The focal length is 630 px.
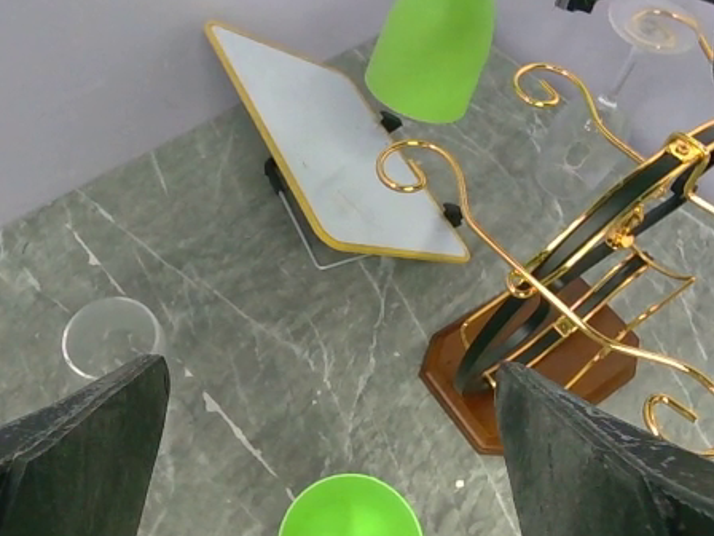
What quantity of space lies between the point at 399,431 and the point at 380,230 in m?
0.18

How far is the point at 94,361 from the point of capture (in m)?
0.55

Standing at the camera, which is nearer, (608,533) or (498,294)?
(608,533)

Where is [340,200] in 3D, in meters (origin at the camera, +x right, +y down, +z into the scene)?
(-0.015, -0.058, 0.540)

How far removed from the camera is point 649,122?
2.650ft

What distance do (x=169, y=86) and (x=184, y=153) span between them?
0.08 meters

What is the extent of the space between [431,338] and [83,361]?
32.2 centimetres

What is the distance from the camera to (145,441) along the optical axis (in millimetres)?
132

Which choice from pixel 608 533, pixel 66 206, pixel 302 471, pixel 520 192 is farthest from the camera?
pixel 520 192

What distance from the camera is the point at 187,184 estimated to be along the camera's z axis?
2.211 ft

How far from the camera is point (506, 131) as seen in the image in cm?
78.7

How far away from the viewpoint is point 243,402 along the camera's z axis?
1.795 feet

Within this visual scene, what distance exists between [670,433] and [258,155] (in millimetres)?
510

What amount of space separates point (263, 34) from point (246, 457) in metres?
0.46

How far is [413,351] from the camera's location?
599 millimetres

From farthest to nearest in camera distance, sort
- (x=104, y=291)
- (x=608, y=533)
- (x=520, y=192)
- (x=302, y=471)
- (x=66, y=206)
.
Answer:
(x=520, y=192) → (x=66, y=206) → (x=104, y=291) → (x=302, y=471) → (x=608, y=533)

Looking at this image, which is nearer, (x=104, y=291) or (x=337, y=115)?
(x=104, y=291)

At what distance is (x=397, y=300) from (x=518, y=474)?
19.52 inches

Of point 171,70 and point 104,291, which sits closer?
point 104,291

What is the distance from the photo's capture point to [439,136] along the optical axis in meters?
0.77

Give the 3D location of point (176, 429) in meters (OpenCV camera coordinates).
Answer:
(-0.156, 0.139, 0.525)

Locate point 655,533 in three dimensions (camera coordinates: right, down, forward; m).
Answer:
(0.037, 0.033, 0.076)

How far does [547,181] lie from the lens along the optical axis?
738mm
